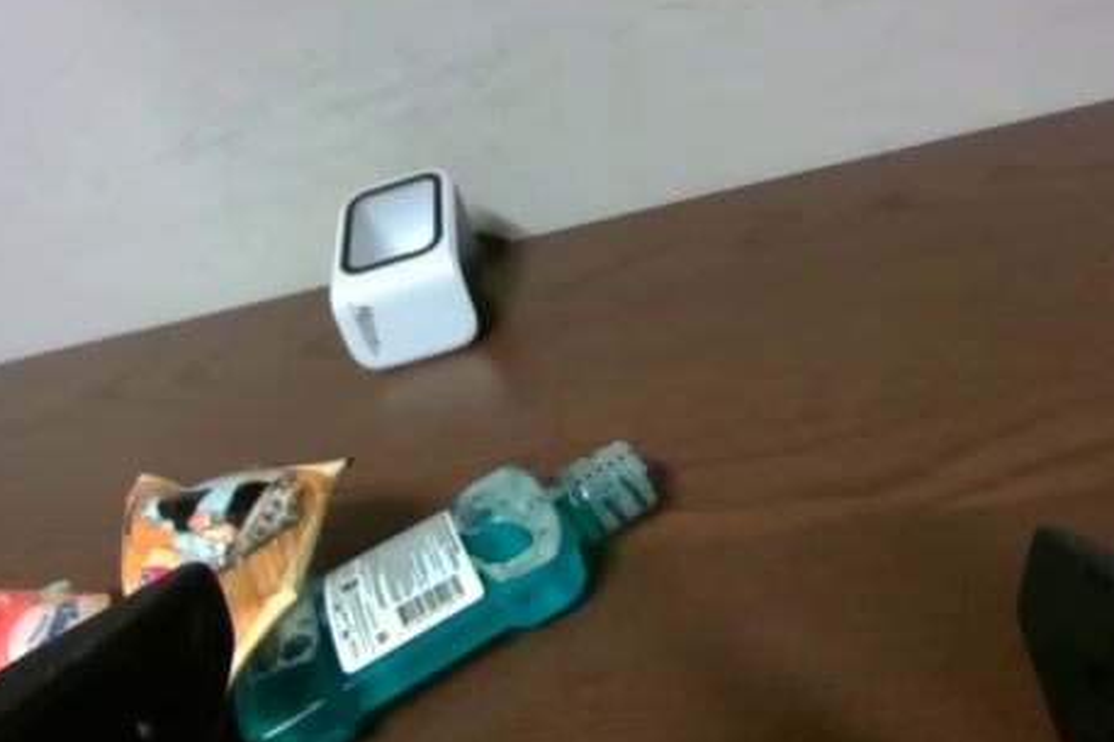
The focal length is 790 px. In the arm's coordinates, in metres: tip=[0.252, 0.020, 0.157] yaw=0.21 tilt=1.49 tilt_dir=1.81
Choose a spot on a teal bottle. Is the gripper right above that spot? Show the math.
Teal bottle: at (439, 594)
Spot straight below the gripper: below the image
Error right in the image ≈ -0.098 m
Error up in the image ≈ 0.134 m
Image right, in the arm's axes = (cos(yaw), sin(yaw)) = (cos(0.21), sin(0.21)) = (0.978, 0.208)
Image up, in the arm's axes = (-sin(yaw), cos(yaw)) = (-0.208, 0.978)
Move = error right × image right + error up × image up = -0.098 × (0.978, 0.208) + 0.134 × (-0.208, 0.978) = (-0.124, 0.111) m
Target = tip + move = (0.252, 0.020) + (-0.124, 0.111) = (0.128, 0.131) m
Distance to move = √((-0.124)² + 0.111²) = 0.166 m
Lined up (within 0.02 m)? 0.166 ≥ 0.02, so no
